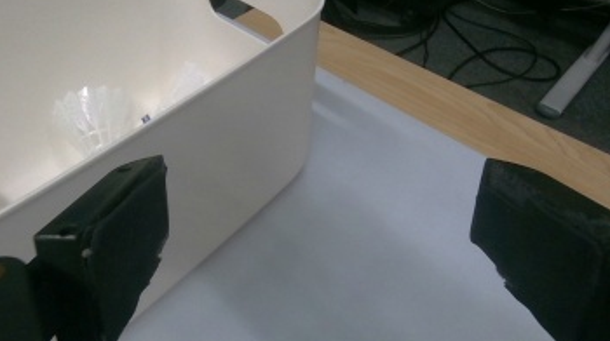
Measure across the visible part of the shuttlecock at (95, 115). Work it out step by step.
Physical size: about 5.5 cm
Endpoints: (64, 131), (129, 98)
Apparent size = sqrt((129 - 64)^2 + (131 - 98)^2) = 73 px
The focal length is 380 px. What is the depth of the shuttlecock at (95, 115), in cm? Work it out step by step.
Depth = focal length * physical size / apparent size = 380 * 5.5 / 73 = 28.6 cm
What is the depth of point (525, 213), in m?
0.076
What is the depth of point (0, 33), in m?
0.249
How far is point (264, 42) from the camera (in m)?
0.279
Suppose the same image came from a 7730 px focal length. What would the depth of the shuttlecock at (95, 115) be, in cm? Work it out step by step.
Depth = focal length * physical size / apparent size = 7730 * 5.5 / 73 = 582.4 cm
